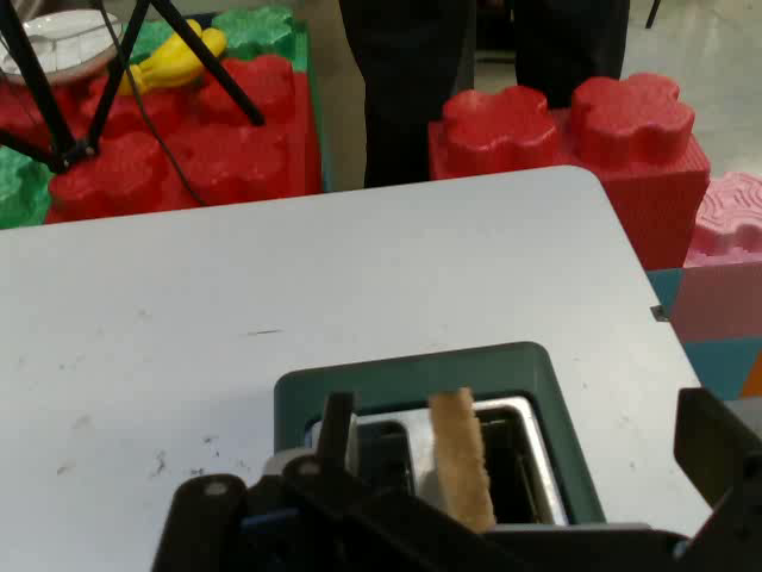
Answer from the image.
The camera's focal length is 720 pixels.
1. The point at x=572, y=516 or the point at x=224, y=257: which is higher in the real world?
It's the point at x=572, y=516.
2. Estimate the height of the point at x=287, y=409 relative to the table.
Its height is 163 millimetres.
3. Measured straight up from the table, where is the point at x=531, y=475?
It's 157 millimetres up.
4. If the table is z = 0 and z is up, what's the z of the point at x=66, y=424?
Its height is 0 millimetres.
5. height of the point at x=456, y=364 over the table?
It's 166 millimetres up.
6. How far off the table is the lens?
It's 425 millimetres up.
